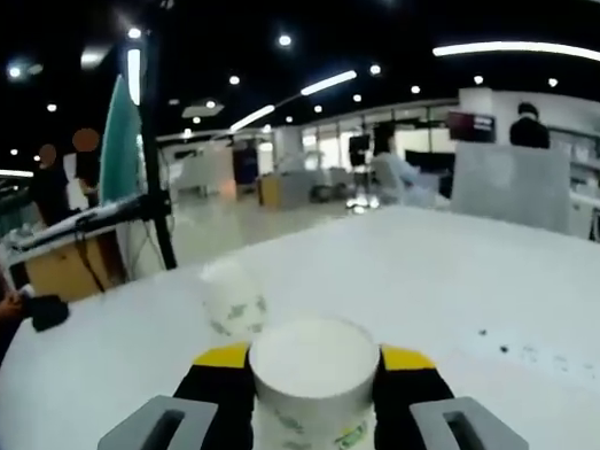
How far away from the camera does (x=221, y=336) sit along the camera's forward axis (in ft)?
0.640

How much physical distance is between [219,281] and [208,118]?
5.673 meters

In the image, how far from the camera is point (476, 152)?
64.7 cm

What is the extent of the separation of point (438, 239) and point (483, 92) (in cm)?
471.4

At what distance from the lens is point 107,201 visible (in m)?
0.347

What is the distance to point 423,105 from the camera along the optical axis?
169.31 inches

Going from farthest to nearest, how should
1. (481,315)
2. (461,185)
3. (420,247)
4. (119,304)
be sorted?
(461,185) > (420,247) > (119,304) > (481,315)

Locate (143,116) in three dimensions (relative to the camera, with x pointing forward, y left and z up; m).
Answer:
(0.445, 0.367, 0.259)

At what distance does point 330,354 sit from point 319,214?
417.8 cm

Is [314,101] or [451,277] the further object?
[314,101]

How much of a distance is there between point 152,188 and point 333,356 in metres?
0.566

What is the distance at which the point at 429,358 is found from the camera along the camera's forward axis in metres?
0.169

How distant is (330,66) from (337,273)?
417.3 cm

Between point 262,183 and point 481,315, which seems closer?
point 481,315

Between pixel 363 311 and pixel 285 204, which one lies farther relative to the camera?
pixel 285 204

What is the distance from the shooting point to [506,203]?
1.882 ft

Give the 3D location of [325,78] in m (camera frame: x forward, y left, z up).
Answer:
(3.886, -0.427, 2.698)

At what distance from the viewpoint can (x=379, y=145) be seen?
1990mm

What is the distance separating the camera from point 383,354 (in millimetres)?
87

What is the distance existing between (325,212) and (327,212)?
4.1 centimetres

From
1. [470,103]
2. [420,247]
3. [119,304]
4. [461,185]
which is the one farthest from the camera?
[470,103]

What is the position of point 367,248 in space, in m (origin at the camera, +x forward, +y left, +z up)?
(0.462, -0.132, -0.045)

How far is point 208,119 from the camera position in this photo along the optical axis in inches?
192.54
